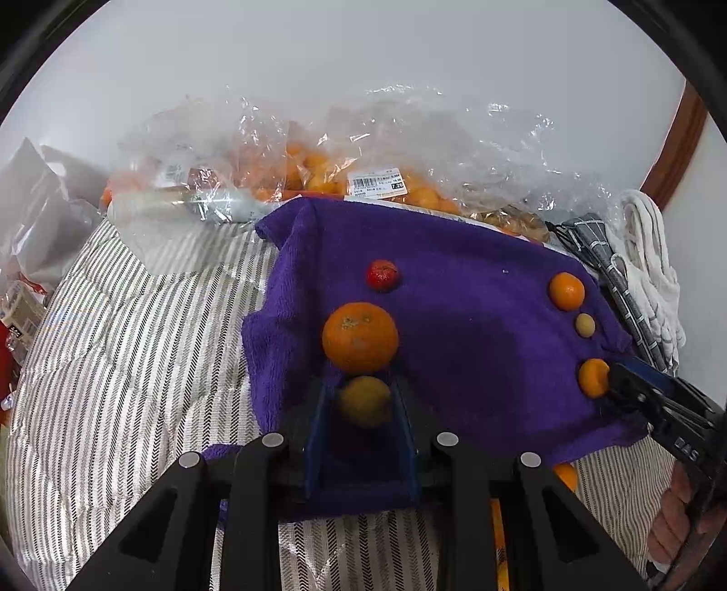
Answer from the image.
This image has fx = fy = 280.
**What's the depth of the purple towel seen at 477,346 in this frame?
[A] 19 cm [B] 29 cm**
A

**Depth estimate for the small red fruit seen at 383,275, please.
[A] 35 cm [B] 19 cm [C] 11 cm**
B

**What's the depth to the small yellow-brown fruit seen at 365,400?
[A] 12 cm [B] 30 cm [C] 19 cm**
A

